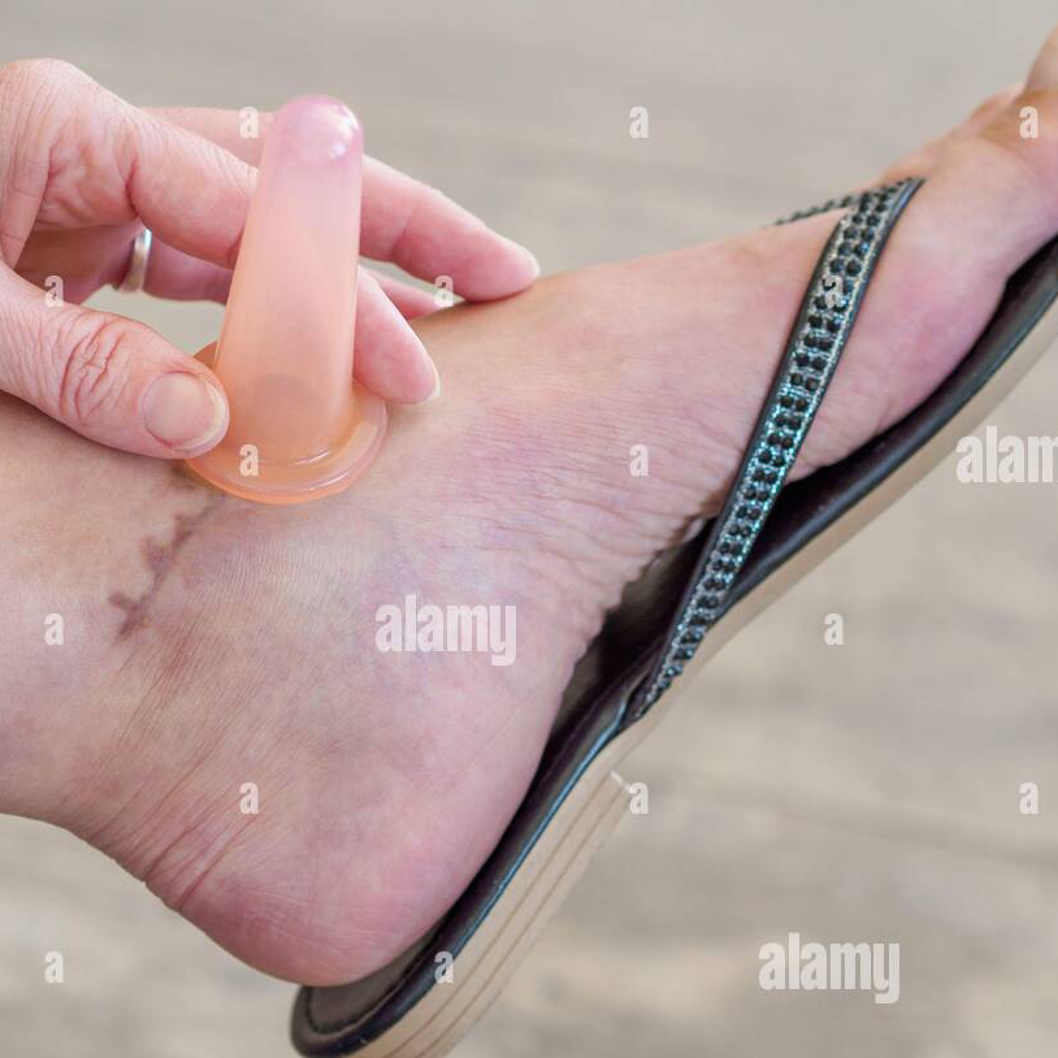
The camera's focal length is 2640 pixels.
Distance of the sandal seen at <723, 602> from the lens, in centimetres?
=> 50.9 centimetres
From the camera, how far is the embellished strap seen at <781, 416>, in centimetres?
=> 49.6 centimetres
